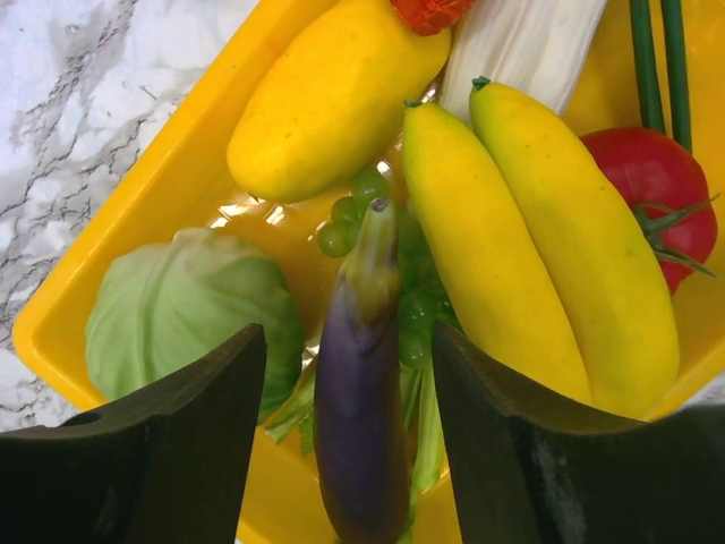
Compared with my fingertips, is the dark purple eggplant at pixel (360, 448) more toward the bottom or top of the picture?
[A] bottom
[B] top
[A]
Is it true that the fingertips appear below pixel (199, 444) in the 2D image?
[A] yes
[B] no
[B]
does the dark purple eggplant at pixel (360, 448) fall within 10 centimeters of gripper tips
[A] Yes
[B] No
[A]
